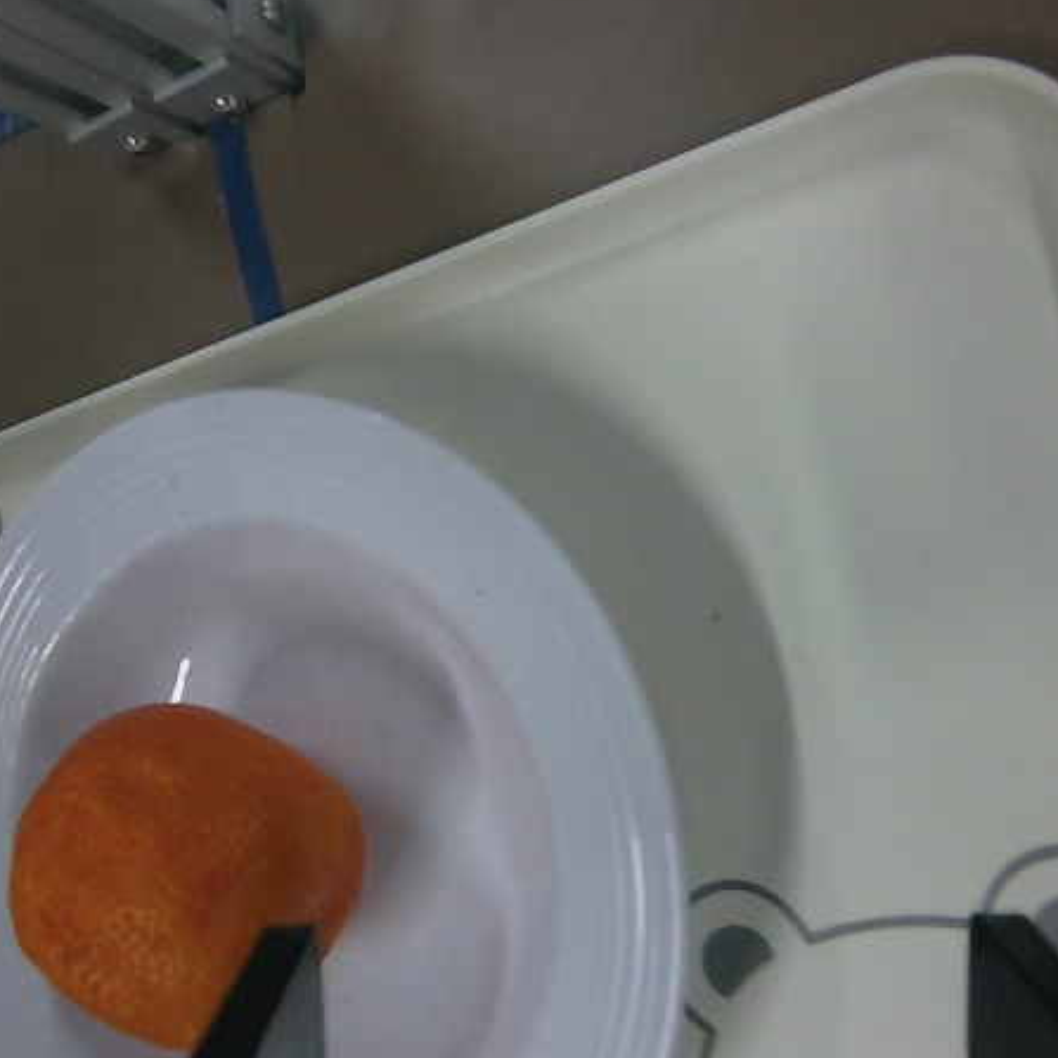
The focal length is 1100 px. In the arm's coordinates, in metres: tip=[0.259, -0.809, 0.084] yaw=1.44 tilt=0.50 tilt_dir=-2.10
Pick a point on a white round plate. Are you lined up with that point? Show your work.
White round plate: at (275, 559)
Spot straight below the gripper: (789, 844)
Offset right in the picture ≈ -0.118 m
Offset up in the picture ≈ 0.064 m
Picture right, in the arm's axes = (cos(yaw), sin(yaw)) = (cos(1.44), sin(1.44)) = (0.130, 0.991)
Picture up, in the arm's axes = (-sin(yaw), cos(yaw)) = (-0.991, 0.130)
Move = offset right · picture right + offset up · picture up = -0.118 · (0.130, 0.991) + 0.064 · (-0.991, 0.130) = (-0.079, -0.109) m
Target = tip + move = (0.259, -0.809) + (-0.079, -0.109) = (0.180, -0.918) m
Length of the move = √((-0.079)² + (-0.109)²) = 0.135 m
Lined up (within 0.02 m)? 0.135 ≥ 0.02, so no
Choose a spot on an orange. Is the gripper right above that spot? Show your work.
Orange: at (181, 834)
Spot straight below the gripper: (789, 844)
Offset right in the picture ≈ -0.111 m
Offset up in the picture ≈ 0.005 m
Picture right, in the arm's axes = (cos(yaw), sin(yaw)) = (cos(1.44), sin(1.44)) = (0.130, 0.991)
Picture up, in the arm's axes = (-sin(yaw), cos(yaw)) = (-0.991, 0.130)
Move = offset right · picture right + offset up · picture up = -0.111 · (0.130, 0.991) + 0.005 · (-0.991, 0.130) = (-0.019, -0.109) m
Target = tip + move = (0.259, -0.809) + (-0.019, -0.109) = (0.240, -0.918) m
Length of the move = √((-0.019)² + (-0.109)²) = 0.111 m
Lined up (within 0.02 m)? 0.111 ≥ 0.02, so no
